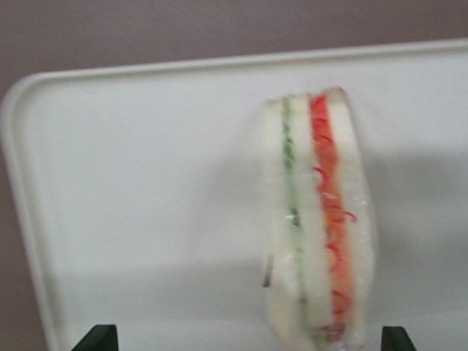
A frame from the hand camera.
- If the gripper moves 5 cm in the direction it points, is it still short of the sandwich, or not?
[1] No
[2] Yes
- 2
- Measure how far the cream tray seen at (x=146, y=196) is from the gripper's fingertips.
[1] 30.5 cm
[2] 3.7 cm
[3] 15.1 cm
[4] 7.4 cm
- 3
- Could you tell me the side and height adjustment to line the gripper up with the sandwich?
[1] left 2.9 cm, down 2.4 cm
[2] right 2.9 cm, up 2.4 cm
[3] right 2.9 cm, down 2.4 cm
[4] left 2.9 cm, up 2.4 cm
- 2
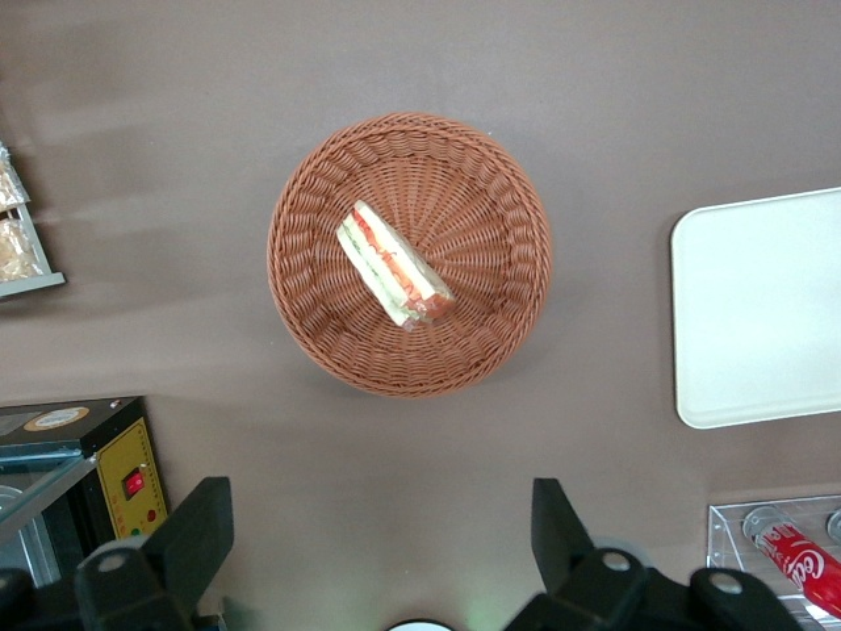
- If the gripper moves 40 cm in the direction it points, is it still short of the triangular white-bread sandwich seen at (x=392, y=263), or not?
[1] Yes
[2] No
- 2
